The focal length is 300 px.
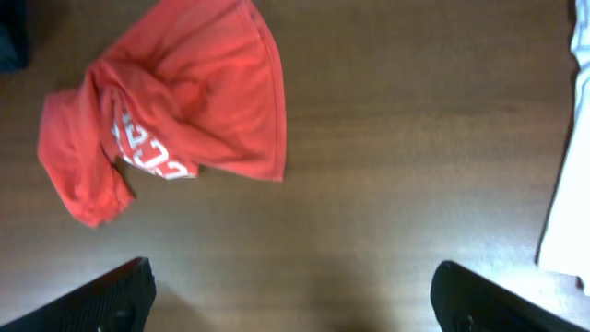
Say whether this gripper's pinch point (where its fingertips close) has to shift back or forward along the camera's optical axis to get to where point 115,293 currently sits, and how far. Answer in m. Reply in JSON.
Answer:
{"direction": "back", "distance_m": 0.020}

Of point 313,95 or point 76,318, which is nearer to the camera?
point 76,318

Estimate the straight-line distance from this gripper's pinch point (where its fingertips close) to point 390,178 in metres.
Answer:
0.348

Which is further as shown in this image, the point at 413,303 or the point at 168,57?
the point at 168,57

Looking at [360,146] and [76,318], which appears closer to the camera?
[76,318]

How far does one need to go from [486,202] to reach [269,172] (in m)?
0.297

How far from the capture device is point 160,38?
0.456 m

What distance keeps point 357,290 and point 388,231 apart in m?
0.095

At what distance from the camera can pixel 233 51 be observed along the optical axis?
0.441 m

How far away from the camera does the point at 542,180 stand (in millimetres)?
387

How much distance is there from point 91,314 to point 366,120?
396 millimetres

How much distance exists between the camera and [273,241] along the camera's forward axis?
43.8cm

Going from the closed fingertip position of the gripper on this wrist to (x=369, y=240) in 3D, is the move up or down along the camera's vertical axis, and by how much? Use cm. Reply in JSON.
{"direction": "down", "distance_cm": 7.0}

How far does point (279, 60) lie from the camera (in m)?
0.439

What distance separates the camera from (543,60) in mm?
388

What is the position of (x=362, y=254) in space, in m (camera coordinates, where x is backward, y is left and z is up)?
(-0.419, -0.099, -0.125)

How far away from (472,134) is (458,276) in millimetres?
381

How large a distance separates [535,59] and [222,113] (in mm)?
429

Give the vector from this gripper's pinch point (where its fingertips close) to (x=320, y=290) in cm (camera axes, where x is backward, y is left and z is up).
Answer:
(-33.3, -4.0, -14.5)

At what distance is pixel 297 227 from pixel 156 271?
0.768ft

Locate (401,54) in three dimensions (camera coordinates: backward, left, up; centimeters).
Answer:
(-41.5, -15.2, 15.4)

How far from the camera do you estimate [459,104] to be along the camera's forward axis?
40.3 cm

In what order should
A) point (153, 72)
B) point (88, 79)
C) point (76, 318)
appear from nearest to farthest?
point (76, 318), point (88, 79), point (153, 72)

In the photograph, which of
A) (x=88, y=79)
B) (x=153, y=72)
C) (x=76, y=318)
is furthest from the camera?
(x=153, y=72)

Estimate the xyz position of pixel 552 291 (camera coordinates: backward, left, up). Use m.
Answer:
(-0.385, -0.337, -0.164)

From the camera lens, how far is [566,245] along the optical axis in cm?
37.9

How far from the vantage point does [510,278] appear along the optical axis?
392 mm
